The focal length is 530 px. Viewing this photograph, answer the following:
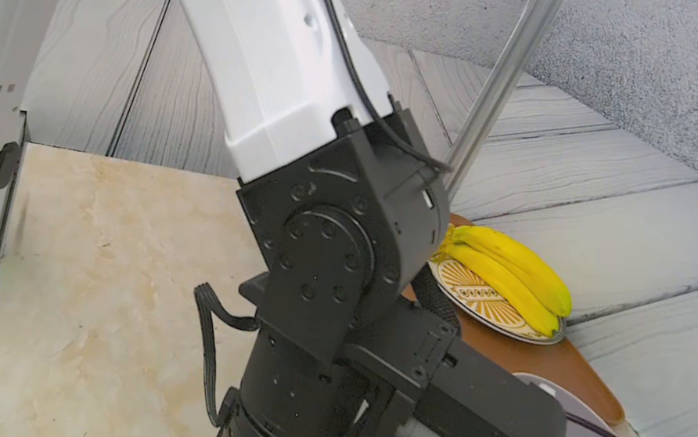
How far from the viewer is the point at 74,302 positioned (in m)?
0.44

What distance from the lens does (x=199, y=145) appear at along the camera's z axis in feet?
2.45

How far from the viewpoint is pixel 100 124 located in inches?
25.99

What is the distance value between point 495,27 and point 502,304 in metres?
0.39

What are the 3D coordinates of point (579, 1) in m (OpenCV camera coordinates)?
(0.313, -0.294, 0.844)

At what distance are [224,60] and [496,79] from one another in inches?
29.07

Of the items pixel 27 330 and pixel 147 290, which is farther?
pixel 147 290

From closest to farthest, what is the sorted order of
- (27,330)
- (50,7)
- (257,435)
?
1. (257,435)
2. (50,7)
3. (27,330)

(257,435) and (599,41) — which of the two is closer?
(257,435)

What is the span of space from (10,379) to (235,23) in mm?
330

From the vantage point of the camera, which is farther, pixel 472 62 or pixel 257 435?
pixel 472 62

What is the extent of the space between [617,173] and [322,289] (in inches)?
27.11

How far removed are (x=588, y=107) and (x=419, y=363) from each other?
0.71m

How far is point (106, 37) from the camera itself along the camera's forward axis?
2.138 feet

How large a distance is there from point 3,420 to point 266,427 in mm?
233

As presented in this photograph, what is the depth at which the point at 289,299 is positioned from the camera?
21.9cm

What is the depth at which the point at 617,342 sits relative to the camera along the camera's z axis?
75.1 centimetres

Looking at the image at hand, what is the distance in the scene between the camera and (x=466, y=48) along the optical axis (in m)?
0.87

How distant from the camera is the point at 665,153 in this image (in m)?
0.77

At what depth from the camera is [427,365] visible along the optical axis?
0.23 meters

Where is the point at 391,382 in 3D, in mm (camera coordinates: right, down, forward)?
(12, 57, 218)

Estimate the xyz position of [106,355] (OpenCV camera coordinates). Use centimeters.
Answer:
(-20.8, 11.0, 42.4)

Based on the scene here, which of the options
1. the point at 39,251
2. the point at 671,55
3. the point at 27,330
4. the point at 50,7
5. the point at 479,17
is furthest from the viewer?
the point at 479,17
